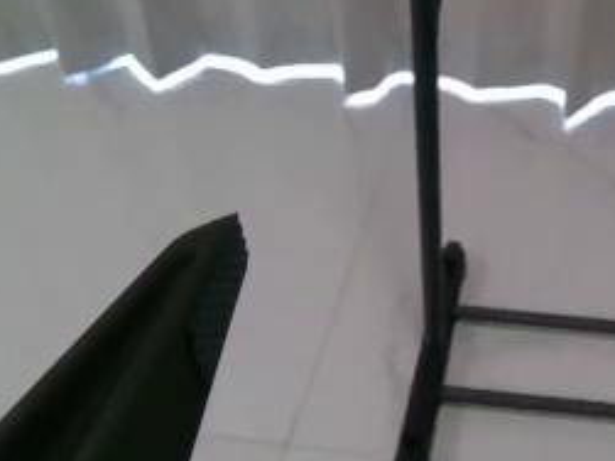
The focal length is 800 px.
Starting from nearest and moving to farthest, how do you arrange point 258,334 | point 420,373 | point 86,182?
point 420,373
point 258,334
point 86,182

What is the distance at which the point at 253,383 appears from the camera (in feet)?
3.384

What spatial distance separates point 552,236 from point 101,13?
97.5 centimetres

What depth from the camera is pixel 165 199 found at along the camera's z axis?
53.17 inches

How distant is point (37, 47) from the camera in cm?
171.6

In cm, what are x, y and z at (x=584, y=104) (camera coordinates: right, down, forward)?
(52.1, -24.1, 143.7)

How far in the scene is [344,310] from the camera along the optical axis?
1.116m

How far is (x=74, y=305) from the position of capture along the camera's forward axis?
3.864ft

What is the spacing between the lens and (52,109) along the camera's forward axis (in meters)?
1.593

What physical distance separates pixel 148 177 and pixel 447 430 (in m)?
0.707

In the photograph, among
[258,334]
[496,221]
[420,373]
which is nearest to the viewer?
[420,373]

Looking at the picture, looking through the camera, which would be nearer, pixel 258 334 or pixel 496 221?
pixel 258 334

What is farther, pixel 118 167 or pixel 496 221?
pixel 118 167

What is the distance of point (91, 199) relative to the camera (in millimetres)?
1366

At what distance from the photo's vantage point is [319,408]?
3.248 feet

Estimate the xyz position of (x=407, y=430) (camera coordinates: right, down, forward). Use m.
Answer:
(0.117, 0.230, 0.904)

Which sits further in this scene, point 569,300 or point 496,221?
point 496,221

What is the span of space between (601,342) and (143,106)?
38.21 inches

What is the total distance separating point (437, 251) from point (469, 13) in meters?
0.731

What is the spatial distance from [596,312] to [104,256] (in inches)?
28.43

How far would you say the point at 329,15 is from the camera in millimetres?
1535

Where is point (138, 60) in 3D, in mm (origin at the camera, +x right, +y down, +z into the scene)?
(-315, -332, 1674)

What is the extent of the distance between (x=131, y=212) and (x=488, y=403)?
2.172 ft
